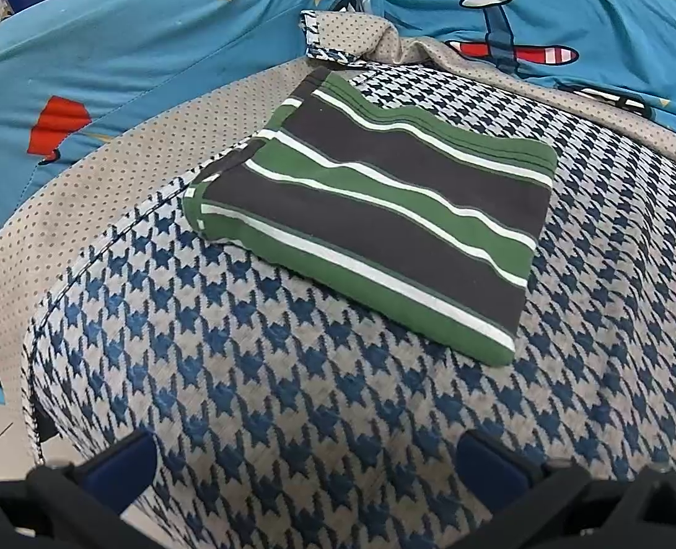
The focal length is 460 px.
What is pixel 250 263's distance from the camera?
26.6 centimetres

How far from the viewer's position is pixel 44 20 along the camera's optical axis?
25.5cm

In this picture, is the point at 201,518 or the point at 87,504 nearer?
the point at 87,504

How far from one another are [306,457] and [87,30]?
331 mm

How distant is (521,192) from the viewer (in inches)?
11.01

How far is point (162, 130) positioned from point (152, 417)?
249 millimetres

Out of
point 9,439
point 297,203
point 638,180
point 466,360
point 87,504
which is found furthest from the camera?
point 9,439

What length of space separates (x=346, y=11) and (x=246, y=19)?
0.506 ft

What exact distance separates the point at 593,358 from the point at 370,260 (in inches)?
5.40

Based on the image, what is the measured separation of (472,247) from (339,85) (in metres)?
0.15

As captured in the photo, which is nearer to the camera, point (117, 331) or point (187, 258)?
point (117, 331)

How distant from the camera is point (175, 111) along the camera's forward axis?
1.222 feet

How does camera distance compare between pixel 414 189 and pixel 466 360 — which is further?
pixel 414 189

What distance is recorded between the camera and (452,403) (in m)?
0.21

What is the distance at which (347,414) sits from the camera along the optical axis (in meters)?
0.21

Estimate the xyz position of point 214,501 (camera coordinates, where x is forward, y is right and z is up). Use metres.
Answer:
(0.193, -0.057, -0.106)

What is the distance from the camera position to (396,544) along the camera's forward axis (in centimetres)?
17.3

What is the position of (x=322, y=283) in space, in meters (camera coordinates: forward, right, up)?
(0.243, -0.008, -0.005)

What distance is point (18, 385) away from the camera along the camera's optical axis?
0.901 ft

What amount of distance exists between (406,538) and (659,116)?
508 millimetres

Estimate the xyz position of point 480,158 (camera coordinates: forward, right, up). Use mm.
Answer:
(289, 94, 78)

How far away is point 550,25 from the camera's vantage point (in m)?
0.44

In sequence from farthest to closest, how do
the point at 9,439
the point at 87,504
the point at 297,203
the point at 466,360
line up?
the point at 9,439 → the point at 297,203 → the point at 466,360 → the point at 87,504
